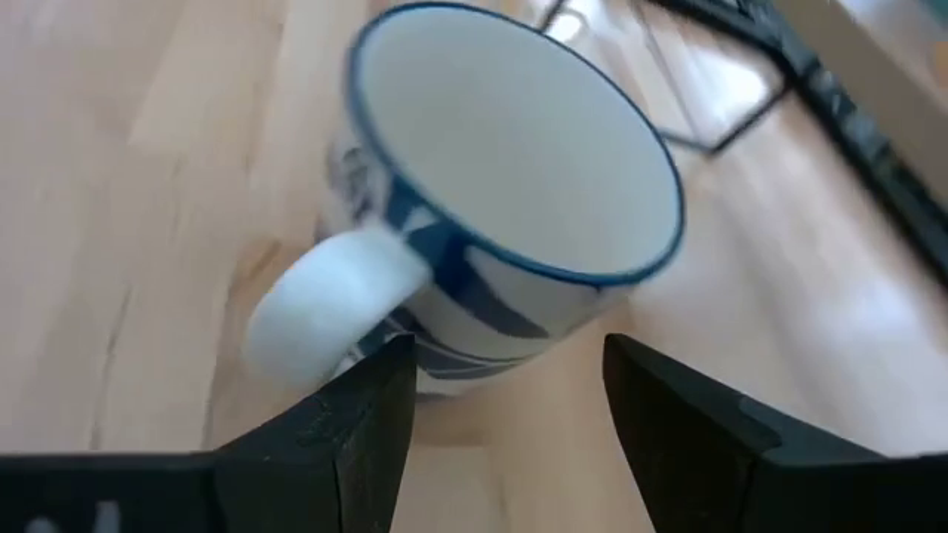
**Question:** Which direction should a lid resting on the mug seen at (489, 279) be shifted in the image to cover the pale handle seen at (341, 289) instead, left or right?
[A] right
[B] left
**Answer:** [B] left

**Question:** From which side of the photo should a sideways-moving cover start so that the mug seen at (489, 279) stays visible longer than the pale handle seen at (341, 289), right or left?
[A] left
[B] right
**Answer:** [A] left

